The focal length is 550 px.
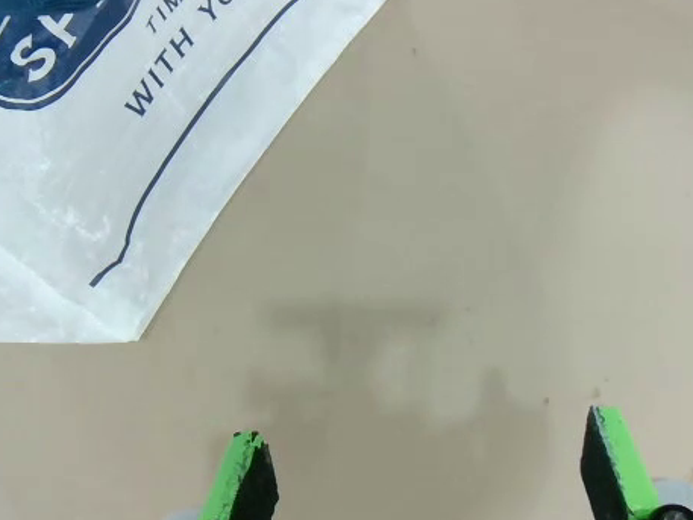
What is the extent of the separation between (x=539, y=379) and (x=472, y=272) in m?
0.059

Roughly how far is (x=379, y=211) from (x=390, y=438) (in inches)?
4.07

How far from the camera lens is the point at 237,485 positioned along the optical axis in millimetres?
109

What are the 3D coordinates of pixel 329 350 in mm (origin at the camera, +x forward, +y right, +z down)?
(241, -8, 40)

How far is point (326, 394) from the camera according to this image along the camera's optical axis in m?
0.238

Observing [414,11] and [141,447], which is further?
[414,11]

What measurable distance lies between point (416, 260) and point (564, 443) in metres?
0.112

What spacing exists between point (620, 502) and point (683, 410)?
188 mm

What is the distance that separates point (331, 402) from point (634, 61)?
0.251 meters

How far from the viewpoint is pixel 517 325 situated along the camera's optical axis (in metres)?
0.244

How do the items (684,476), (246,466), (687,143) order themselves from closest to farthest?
(246,466), (684,476), (687,143)

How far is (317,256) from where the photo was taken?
249mm

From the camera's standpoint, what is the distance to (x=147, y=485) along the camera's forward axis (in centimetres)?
22.8

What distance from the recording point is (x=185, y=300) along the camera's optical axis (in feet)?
0.802

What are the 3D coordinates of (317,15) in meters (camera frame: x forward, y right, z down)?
(0.240, -0.014, -0.114)

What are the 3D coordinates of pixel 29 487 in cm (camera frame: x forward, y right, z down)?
(22.6, -16.0, 11.0)

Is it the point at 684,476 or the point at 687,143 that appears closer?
the point at 684,476

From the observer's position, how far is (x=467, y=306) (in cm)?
24.6

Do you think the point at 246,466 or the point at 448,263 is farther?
the point at 448,263

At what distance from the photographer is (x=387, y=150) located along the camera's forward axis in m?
0.259

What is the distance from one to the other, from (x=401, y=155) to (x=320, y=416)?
0.415ft

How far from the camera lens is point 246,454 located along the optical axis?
122mm

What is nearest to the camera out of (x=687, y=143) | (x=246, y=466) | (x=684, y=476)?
(x=246, y=466)
